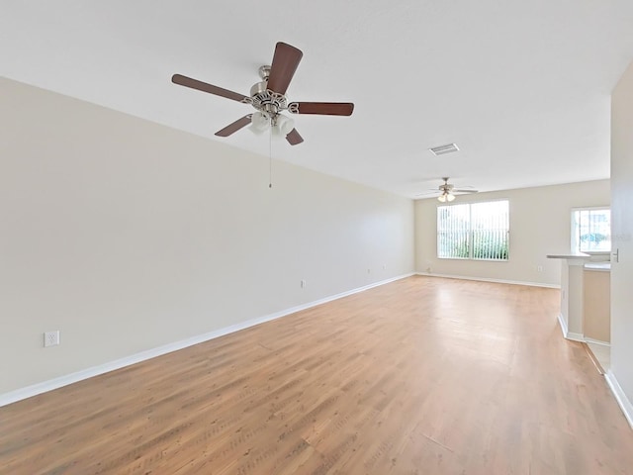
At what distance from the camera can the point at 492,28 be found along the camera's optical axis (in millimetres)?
1518

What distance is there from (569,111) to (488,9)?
1.90m

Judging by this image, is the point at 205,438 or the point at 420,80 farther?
the point at 420,80

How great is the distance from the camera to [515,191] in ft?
21.5

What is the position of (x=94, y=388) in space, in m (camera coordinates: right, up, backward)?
(-1.88, -1.28, -2.20)

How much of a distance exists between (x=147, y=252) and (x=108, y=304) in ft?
1.92

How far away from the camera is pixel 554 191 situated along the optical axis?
6.04 m

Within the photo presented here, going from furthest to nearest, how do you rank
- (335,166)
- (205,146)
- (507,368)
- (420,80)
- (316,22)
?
(335,166), (205,146), (507,368), (420,80), (316,22)

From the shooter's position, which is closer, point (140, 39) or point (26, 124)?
point (140, 39)

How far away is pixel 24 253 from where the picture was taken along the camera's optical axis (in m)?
2.10

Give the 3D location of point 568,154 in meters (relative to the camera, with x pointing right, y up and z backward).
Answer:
(3.71, 1.22, -3.83)

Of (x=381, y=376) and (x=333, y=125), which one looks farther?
(x=333, y=125)

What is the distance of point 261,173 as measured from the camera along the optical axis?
3.87 m

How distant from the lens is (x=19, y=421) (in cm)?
181

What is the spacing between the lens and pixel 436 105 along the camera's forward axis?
2.39m

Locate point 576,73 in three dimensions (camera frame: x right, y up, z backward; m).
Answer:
(1.94, 1.22, -1.94)

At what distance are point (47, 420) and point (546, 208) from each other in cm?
873

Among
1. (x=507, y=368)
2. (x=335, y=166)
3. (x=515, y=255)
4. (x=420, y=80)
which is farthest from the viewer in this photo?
(x=515, y=255)

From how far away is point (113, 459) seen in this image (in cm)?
149

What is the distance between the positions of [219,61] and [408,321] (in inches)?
149

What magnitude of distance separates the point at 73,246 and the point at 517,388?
4007mm

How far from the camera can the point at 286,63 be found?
1459 mm

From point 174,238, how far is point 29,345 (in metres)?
1.41
